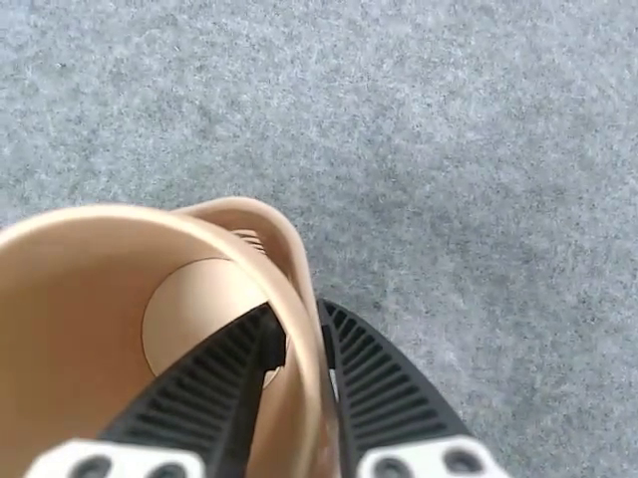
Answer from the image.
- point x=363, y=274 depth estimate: 0.26 metres
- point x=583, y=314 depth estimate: 0.27 metres
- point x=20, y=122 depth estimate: 0.26 metres
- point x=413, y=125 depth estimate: 0.27 metres
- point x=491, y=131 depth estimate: 0.27 metres
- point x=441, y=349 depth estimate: 0.26 metres
